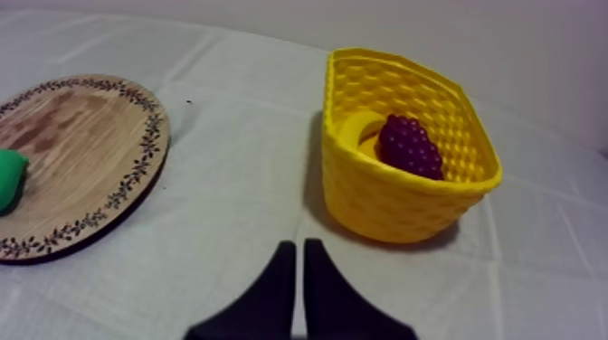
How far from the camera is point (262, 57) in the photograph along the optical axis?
55.2 cm

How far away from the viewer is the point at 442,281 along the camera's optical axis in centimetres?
31.9

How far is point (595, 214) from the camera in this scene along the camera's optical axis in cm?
45.7

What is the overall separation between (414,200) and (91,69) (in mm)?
494

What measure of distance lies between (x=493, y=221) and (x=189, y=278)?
349 millimetres

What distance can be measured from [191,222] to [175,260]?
0.140 ft

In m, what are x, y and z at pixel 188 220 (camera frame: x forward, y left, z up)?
(0.312, 0.117, -0.046)

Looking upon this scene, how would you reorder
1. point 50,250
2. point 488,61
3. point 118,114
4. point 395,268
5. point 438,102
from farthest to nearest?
point 488,61 > point 438,102 > point 118,114 > point 395,268 > point 50,250

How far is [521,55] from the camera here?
57.1 centimetres

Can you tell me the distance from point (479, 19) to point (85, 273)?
0.685 m

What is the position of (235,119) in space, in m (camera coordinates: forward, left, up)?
(0.428, 0.098, 0.064)

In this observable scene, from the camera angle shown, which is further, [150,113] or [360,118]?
[360,118]

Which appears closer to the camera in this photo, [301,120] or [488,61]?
[301,120]

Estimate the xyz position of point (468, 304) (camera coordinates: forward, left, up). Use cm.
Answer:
(30.5, -15.1, -13.1)

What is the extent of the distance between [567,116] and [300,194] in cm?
65.0

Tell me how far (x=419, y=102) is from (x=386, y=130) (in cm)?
6.9

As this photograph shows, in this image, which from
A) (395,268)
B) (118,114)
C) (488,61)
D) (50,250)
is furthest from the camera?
(488,61)

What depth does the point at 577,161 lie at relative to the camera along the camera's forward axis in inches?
22.29

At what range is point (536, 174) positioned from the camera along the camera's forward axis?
49.2 cm

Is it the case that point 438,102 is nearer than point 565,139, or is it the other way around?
point 438,102

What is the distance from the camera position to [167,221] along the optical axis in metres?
0.306

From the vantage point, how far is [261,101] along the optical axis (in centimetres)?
46.4

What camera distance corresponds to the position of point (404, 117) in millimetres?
430
